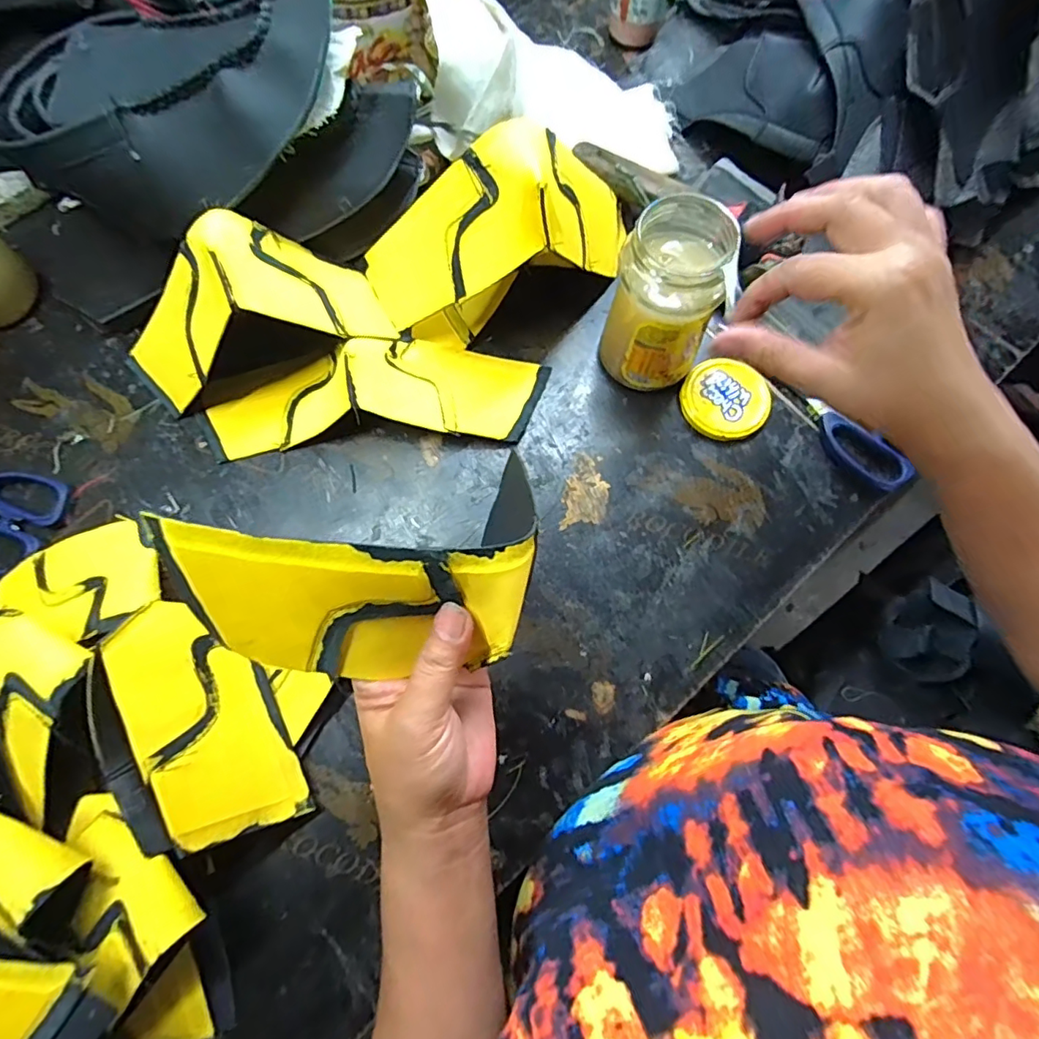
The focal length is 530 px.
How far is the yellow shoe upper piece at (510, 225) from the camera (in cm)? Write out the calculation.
Opposite edges: (367, 261), (616, 199)
True size ≈ 20.1 cm
Size in pixels = √((616 − 367)² + (261 − 199)²) = 257 px
Distance = focal length × true size / size in pixels = 530 × 20.1 / 257 = 41.5 cm
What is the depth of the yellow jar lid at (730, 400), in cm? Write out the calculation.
Opposite edges: (678, 400), (772, 400)
True size ≈ 7.8 cm
Size in pixels = 772 − 678 = 94 px
Distance = focal length × true size / size in pixels = 530 × 7.8 / 94 = 44.0 cm
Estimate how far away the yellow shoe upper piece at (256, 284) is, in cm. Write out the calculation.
Opposite edges: (131, 356), (362, 273)
True size ≈ 19.2 cm
Size in pixels = √((362 − 131)² + (356 − 273)²) = 245 px
Distance = focal length × true size / size in pixels = 530 × 19.2 / 245 = 41.5 cm
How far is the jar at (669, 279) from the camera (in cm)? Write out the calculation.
Opposite edges: (712, 198), (618, 383)
True size ≈ 15.7 cm
Size in pixels = √((712 − 618)² + (383 − 198)²) = 208 px
Distance = focal length × true size / size in pixels = 530 × 15.7 / 208 = 40.0 cm
